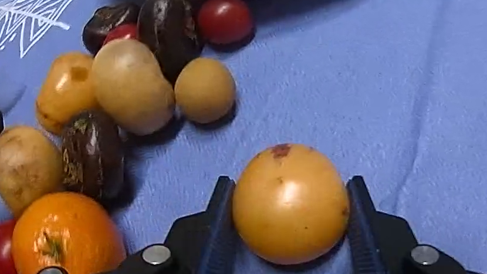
Input: Tell me if the smooth orange fruit seen at (289, 195) is wider than 2cm. Write 1 for yes and 0 for no.
Output: 1
Input: Estimate the camera's range to the smooth orange fruit seen at (289, 195). Answer in cm. Answer in a sentence.
Output: The camera is 10.2cm from the smooth orange fruit seen at (289, 195).
Input: If I'm looking through this camera, how far away is the small red tomato seen at (224, 20)? Answer in cm. Tell me briefly.
Output: About 17.5cm.
